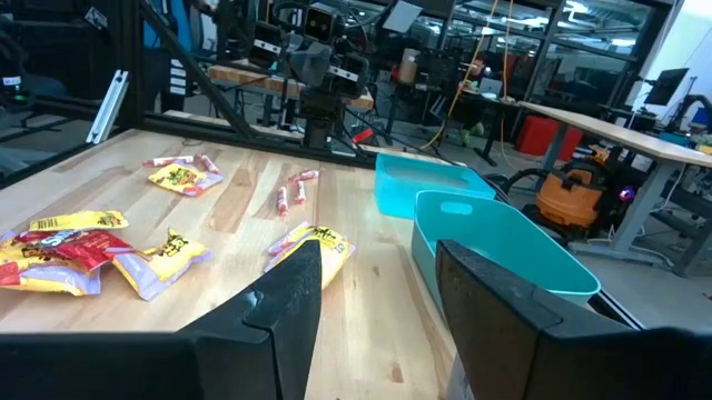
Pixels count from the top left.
For the yellow packet seen at (87, 220), what's the left/right correction for the gripper? Answer in a sentence.
Answer:
Relative to the jaws, the side-to-side position of the yellow packet seen at (87, 220) is 11 inches to the left.
how far ahead of the gripper tips is the yellow packet seen at (87, 220) along its axis
Answer in a sentence.
Answer:
Ignoring sideways offset, the yellow packet seen at (87, 220) is ahead of the fingertips along the approach axis by 10 inches.
